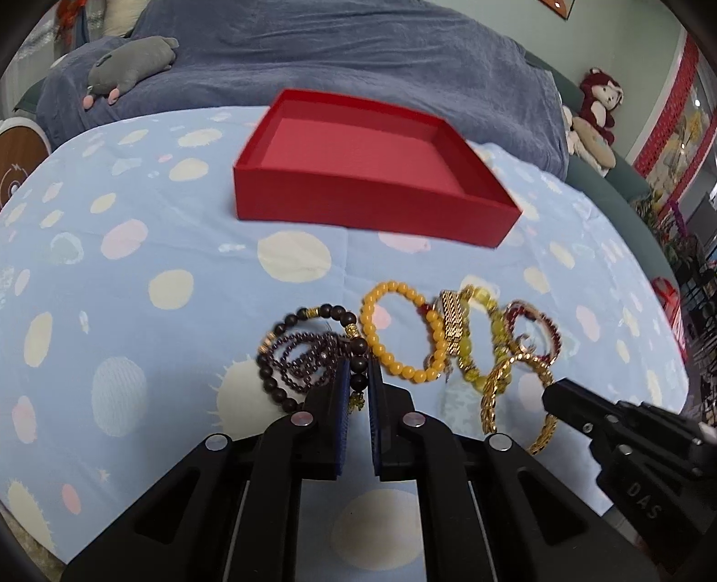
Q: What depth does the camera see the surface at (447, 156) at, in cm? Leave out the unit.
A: 34.4
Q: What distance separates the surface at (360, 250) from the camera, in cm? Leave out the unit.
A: 21.0
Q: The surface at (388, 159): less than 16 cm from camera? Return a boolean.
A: false
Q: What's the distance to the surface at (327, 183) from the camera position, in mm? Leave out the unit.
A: 184
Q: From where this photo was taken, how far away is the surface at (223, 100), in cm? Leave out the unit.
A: 61.7
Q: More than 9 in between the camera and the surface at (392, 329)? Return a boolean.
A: false
